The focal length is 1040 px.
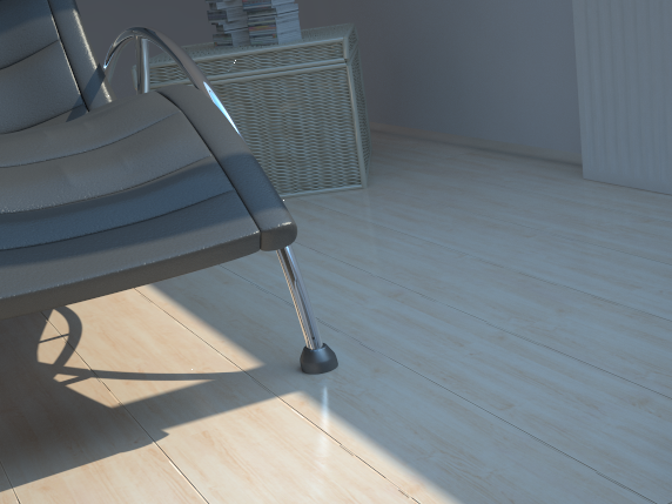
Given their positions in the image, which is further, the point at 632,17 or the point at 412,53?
the point at 412,53

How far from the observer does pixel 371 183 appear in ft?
12.1

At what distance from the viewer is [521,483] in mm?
1505

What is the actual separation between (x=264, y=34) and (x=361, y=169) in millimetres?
583

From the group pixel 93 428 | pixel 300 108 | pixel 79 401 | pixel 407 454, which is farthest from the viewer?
pixel 300 108

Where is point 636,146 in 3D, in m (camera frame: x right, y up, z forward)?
(0.87, 0.31, 3.05)

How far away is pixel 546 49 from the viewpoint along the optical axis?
3524mm

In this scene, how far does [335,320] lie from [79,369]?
1.87 feet

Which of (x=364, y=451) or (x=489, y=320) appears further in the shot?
(x=489, y=320)

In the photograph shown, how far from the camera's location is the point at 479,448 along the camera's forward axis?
1.63 metres

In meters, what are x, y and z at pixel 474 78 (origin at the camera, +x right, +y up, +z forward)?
(0.52, 0.65, 3.95)

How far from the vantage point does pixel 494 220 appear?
9.75ft

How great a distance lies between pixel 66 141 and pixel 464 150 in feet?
7.35

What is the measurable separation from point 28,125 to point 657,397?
1803mm

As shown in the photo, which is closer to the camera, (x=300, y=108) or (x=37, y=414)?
(x=37, y=414)

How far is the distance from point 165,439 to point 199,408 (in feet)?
0.43

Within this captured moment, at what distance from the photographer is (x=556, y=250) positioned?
2.60m

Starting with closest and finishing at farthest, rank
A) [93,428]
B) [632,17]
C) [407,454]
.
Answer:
[407,454], [93,428], [632,17]

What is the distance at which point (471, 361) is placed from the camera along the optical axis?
6.52 feet

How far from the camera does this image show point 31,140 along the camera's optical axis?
6.68 feet

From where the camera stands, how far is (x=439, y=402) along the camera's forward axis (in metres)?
1.82

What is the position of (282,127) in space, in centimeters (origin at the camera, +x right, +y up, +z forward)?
(-18, 42, 360)

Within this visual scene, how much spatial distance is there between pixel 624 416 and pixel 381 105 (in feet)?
10.3
